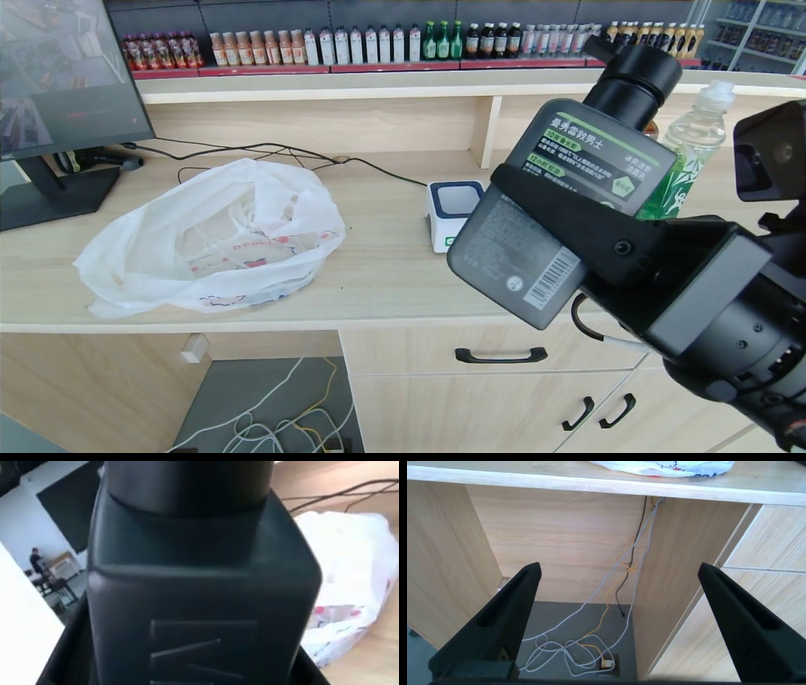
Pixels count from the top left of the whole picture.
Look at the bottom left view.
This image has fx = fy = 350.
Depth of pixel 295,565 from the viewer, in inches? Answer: 2.3 inches from the camera.
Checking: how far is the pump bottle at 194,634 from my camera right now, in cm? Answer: Somewhere near 6.0 centimeters.
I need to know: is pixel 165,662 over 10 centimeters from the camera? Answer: No.
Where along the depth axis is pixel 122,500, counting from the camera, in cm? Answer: I'd estimate 6.6 centimeters.
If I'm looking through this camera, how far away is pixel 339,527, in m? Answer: Its depth is about 0.519 meters.
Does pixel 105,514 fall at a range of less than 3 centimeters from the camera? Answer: No.
